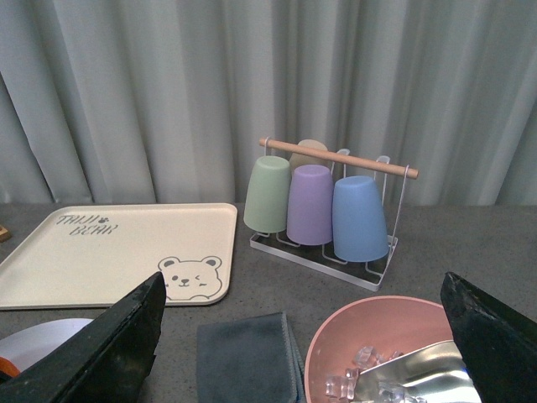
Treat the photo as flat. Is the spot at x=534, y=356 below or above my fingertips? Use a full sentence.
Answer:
In the photo, the spot at x=534, y=356 is below the fingertips.
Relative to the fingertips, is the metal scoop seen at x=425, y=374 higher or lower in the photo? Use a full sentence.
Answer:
In the photo, the metal scoop seen at x=425, y=374 appears lower than the fingertips.
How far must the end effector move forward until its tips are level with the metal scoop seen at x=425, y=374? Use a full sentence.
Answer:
Along where the gripper points, the separation between its tips and the metal scoop seen at x=425, y=374 is 11.6 cm.
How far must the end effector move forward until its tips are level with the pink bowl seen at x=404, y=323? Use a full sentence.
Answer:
Along where the gripper points, the separation between its tips and the pink bowl seen at x=404, y=323 is 17.6 cm.
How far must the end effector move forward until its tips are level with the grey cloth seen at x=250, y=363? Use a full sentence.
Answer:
Along where the gripper points, the separation between its tips and the grey cloth seen at x=250, y=363 is 17.1 cm.
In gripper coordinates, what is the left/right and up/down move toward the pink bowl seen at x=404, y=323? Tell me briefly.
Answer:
You'd move 14.0 cm right and 22.6 cm down.
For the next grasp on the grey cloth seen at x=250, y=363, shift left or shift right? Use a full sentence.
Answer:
The lateral correction needed for the grey cloth seen at x=250, y=363 is to the left.
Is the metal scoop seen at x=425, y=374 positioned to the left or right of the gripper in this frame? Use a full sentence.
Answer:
To center on the metal scoop seen at x=425, y=374, the arm must translate right.
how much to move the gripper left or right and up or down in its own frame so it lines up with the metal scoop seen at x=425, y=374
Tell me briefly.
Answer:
Go 14.0 cm right and 22.5 cm down.
